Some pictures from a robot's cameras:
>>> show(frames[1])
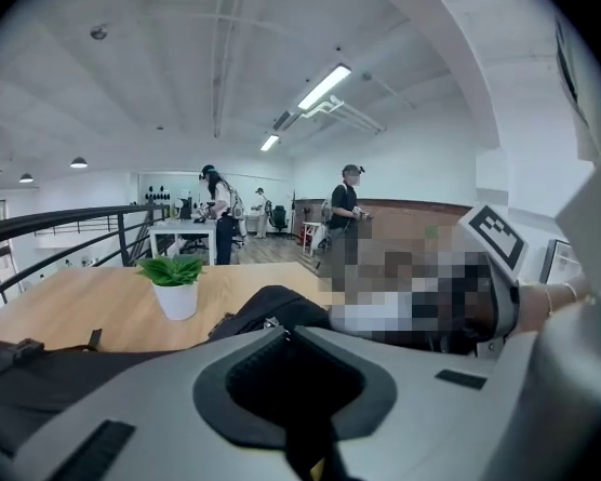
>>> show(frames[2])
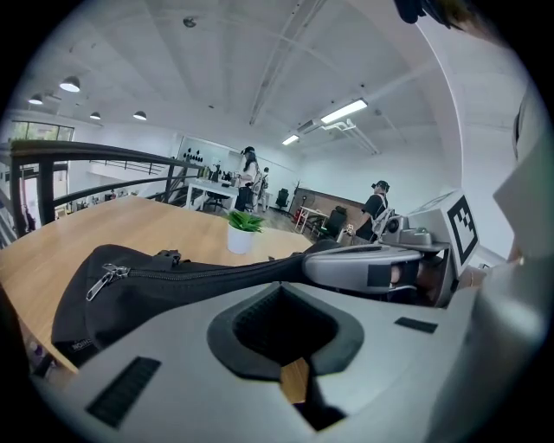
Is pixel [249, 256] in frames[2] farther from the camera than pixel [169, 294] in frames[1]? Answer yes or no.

yes

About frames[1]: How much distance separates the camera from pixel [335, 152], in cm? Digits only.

385

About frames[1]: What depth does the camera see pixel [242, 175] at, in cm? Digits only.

510

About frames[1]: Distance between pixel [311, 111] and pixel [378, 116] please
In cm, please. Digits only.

135

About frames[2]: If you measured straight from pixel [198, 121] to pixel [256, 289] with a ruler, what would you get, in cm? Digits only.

674

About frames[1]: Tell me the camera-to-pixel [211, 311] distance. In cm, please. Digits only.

36

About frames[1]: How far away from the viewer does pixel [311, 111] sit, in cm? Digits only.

243

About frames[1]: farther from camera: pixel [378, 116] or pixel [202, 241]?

pixel [202, 241]

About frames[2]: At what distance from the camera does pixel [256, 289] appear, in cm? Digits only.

9

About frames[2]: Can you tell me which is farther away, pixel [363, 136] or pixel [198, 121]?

pixel [198, 121]

